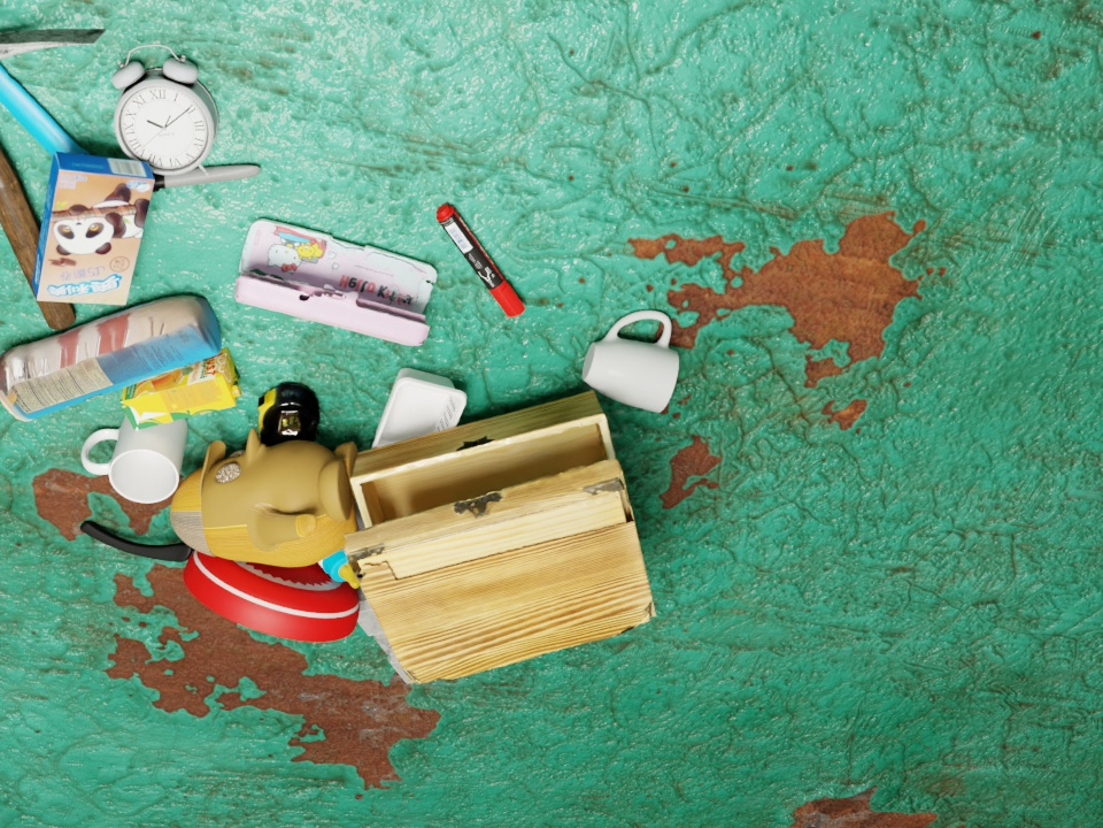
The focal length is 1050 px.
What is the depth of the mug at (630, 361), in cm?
115.5
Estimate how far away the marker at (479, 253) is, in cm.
109.4
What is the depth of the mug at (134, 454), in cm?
116.7
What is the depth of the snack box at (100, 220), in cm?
99.9
